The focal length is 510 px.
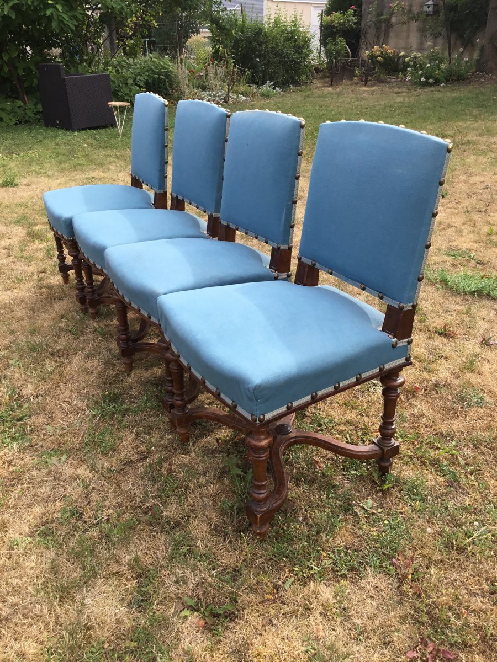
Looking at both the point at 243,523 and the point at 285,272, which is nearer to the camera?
the point at 243,523

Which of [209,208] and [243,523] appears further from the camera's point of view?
[209,208]

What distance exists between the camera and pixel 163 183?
2699mm

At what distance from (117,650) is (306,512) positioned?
63 cm

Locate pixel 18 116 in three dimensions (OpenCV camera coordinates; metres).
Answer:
(-3.50, -3.27, 7.82)

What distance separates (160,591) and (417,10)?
15.3 meters

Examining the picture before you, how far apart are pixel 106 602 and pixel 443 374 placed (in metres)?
1.56

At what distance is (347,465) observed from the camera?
1.75 metres

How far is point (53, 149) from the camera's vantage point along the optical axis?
6.35 m

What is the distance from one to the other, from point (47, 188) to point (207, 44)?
35.6 ft

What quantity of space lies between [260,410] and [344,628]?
56 cm

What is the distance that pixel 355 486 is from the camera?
5.46 feet

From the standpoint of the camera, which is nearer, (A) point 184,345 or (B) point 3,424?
(A) point 184,345

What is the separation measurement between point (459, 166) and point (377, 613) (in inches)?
195

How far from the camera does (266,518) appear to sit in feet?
4.77

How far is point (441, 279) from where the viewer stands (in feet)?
9.88

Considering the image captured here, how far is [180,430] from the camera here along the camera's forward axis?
181cm

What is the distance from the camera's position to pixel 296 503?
1.59 metres

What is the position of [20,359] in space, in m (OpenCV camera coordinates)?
(-1.04, 0.13, 2.34)

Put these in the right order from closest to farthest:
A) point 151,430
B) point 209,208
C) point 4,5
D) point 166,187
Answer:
point 151,430
point 209,208
point 166,187
point 4,5

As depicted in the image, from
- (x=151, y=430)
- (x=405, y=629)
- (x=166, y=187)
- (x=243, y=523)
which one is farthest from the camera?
(x=166, y=187)

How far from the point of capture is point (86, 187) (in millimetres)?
2896

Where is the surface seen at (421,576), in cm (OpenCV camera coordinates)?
(46, 65, 136)
